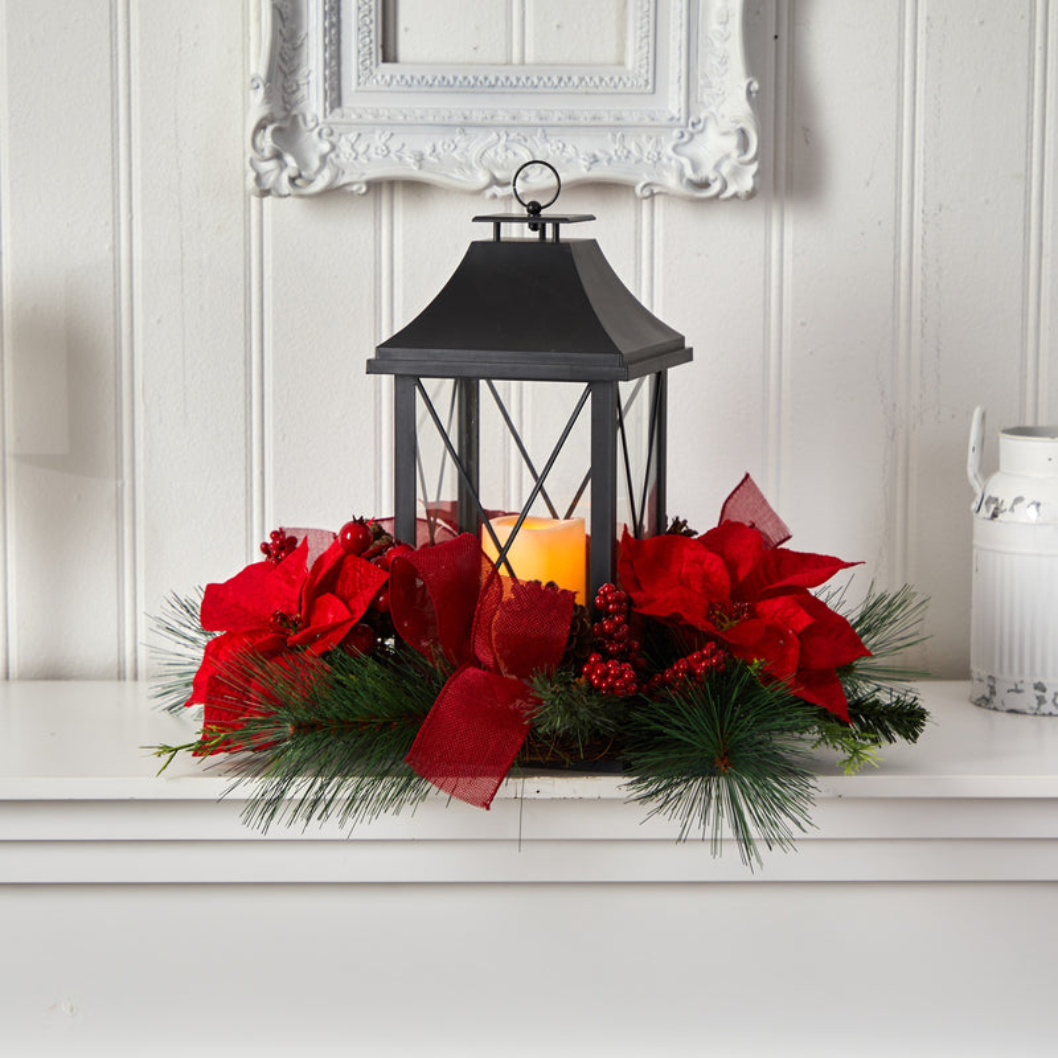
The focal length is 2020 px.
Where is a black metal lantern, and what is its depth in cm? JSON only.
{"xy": [550, 349], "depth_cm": 139.0}
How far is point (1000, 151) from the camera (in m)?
1.724
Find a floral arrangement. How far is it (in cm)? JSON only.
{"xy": [541, 676], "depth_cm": 138.6}
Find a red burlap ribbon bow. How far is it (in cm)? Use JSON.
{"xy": [480, 657], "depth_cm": 140.7}
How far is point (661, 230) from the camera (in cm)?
173.2
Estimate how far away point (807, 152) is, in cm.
172.7
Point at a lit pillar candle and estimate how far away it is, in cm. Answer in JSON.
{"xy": [542, 550], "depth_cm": 143.6}
